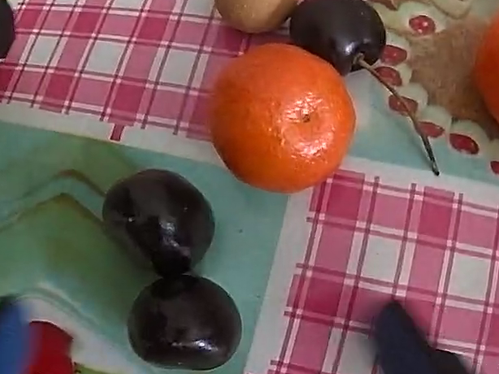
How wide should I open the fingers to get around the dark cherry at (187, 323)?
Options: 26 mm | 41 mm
26 mm
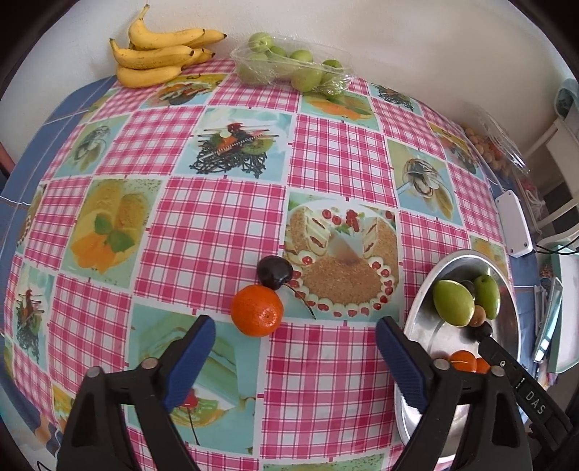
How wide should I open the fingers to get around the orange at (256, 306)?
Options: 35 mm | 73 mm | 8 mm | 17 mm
35 mm
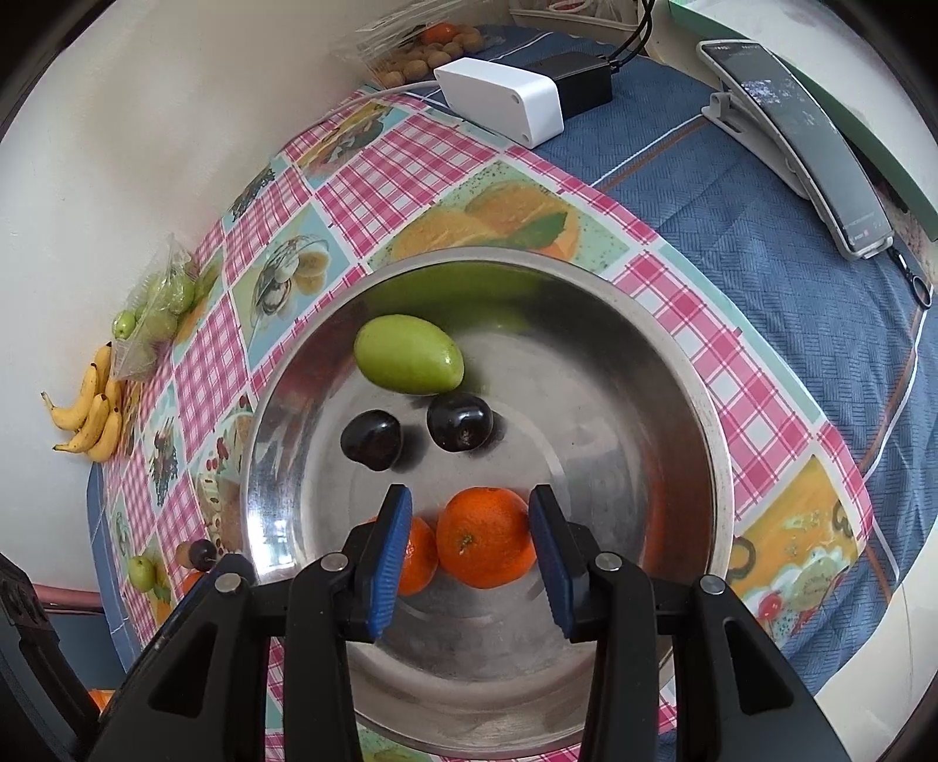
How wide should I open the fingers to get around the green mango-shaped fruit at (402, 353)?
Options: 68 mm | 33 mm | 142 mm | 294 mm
33 mm
